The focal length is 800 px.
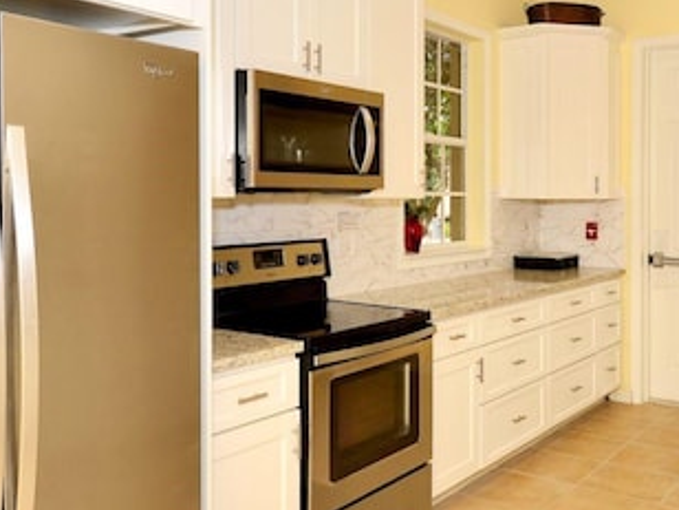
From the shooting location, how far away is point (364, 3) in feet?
10.2

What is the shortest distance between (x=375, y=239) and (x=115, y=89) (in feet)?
6.85

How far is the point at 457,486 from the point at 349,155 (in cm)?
153

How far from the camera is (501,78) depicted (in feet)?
15.3

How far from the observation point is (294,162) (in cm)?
278

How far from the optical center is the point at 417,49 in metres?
3.45

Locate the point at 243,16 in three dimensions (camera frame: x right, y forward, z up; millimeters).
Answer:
(-315, 2643, 794)

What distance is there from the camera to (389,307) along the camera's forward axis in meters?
3.11

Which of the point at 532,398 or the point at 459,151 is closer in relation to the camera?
the point at 532,398

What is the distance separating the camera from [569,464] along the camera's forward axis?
3913 millimetres

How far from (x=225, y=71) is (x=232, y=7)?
0.21m

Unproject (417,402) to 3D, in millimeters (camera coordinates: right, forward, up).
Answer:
(299, 3003, -549)

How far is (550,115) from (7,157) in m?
3.54

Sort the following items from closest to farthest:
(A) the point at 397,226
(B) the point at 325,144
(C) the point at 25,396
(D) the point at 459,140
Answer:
(C) the point at 25,396, (B) the point at 325,144, (A) the point at 397,226, (D) the point at 459,140

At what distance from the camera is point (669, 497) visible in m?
3.45

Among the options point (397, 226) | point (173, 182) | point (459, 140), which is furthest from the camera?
point (459, 140)

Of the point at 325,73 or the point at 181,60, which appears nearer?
the point at 181,60

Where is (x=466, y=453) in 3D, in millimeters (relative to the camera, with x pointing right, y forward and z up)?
(552, 3448, -850)

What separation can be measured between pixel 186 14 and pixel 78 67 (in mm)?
413

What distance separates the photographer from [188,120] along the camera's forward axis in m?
1.98

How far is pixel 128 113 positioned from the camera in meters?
1.84

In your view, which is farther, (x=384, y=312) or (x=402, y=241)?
(x=402, y=241)

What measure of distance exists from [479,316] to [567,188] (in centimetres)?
146
